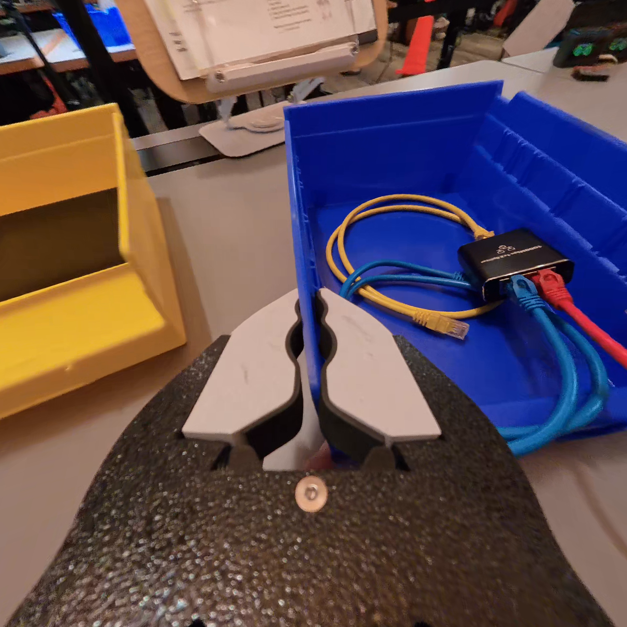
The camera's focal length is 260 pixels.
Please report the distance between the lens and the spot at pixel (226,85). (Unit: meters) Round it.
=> 0.32 metres
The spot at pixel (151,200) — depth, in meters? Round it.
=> 0.31 metres
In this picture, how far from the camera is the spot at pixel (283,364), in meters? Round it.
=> 0.08 metres
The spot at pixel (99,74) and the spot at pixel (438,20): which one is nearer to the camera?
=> The spot at pixel (99,74)
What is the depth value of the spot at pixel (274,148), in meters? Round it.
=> 0.43 metres
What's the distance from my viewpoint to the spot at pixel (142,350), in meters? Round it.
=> 0.19 metres
